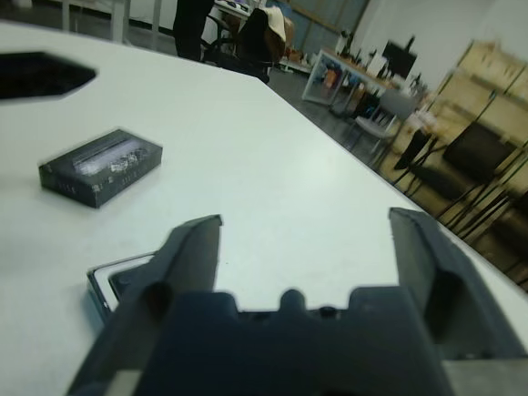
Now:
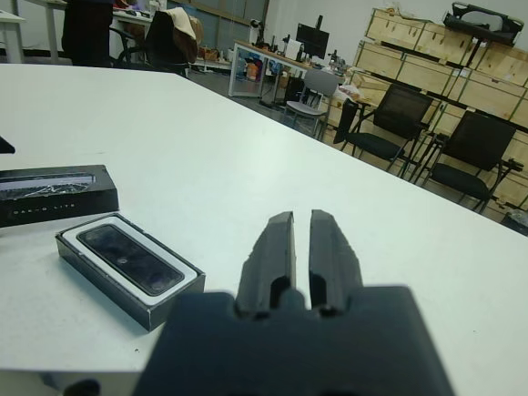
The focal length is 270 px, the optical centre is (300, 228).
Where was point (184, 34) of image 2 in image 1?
[275, 34]
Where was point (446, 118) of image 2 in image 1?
[525, 171]
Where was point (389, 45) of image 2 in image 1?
[480, 80]
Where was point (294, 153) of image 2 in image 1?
[356, 191]
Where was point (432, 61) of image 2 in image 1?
[524, 107]
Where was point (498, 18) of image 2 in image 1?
out of view
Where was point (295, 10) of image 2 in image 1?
[388, 26]
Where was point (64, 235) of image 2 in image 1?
[95, 274]
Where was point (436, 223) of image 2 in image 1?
hidden
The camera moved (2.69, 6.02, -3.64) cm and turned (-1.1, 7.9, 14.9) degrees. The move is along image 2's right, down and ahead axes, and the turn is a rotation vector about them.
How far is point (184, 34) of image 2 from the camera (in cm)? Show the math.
Same point in image 1: (275, 34)
Lens distortion: small
Without the rotation = (275, 34) rotated by (1.1, -7.9, -14.9) degrees = (184, 37)
Shift in y = 37 − 34 = 3 px, too small to triangulate
Estimated depth ≈ 209.3 cm
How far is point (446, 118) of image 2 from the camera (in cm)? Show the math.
Same point in image 1: (525, 171)
Lens distortion: small
Without the rotation = (525, 171) rotated by (1.1, -7.9, -14.9) degrees = (449, 124)
Shift in y = 124 − 118 = 6 px, too small to triangulate
Estimated depth ≈ 269.0 cm
